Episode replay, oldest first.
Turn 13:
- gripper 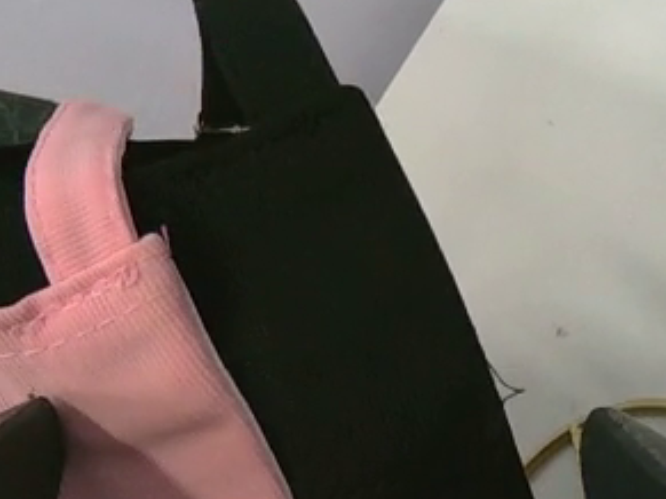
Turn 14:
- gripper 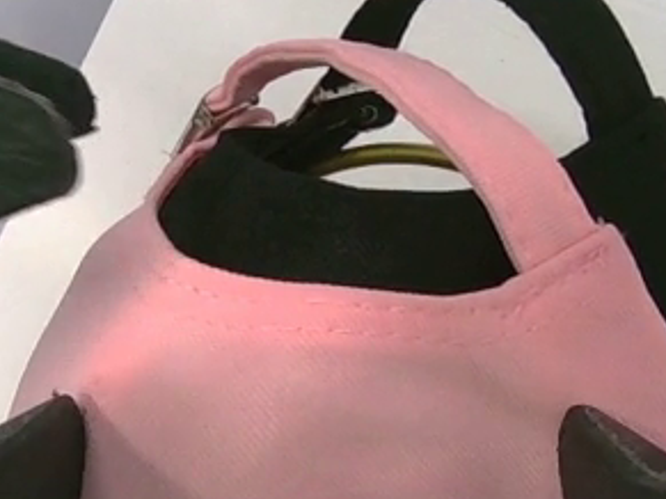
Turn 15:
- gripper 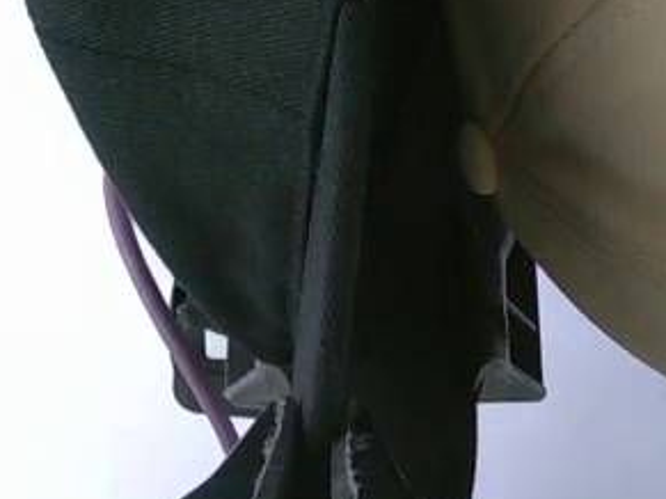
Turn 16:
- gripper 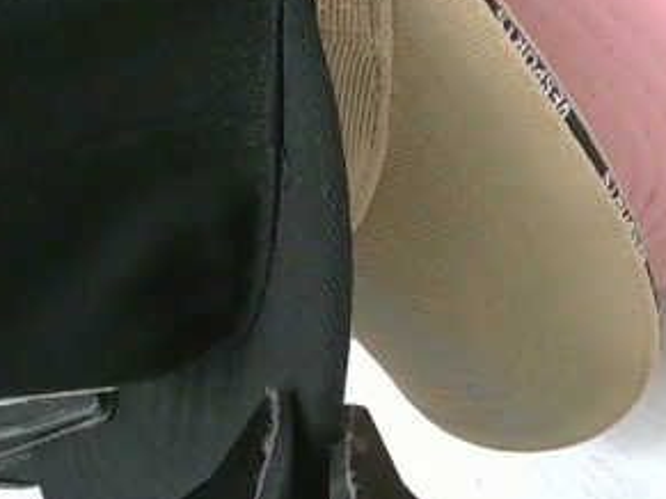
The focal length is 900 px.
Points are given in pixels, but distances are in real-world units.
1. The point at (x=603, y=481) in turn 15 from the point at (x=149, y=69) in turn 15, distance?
64.2 cm.
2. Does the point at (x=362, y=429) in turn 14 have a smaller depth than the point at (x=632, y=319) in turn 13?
Yes.
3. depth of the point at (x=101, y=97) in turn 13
58.0 cm.
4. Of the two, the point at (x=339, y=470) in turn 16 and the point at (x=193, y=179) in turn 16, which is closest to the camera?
The point at (x=339, y=470) in turn 16.
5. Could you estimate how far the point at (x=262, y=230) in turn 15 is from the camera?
15.8 cm.
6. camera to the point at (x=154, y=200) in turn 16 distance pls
14.2 cm.
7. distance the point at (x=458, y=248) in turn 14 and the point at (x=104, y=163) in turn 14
44.2 cm.
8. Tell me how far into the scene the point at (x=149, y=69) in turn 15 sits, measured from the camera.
15.2 cm.
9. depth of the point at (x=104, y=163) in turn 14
55.3 cm.
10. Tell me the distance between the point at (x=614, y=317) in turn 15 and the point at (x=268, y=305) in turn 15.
7.4 cm.
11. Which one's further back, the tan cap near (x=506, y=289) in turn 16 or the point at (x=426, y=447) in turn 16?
The point at (x=426, y=447) in turn 16.
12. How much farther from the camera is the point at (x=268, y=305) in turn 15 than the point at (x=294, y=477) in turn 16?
5.7 cm.
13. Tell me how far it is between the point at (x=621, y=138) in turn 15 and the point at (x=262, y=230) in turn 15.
6.4 cm.
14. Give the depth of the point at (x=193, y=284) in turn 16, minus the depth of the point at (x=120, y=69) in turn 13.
-42.3 cm.
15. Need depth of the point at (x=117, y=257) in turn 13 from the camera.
15.3 cm.
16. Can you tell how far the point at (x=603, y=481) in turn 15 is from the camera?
70.3 cm.
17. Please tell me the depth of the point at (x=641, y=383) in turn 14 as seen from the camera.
14.5 cm.
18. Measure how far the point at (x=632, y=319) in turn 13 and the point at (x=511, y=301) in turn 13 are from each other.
7.0 cm.
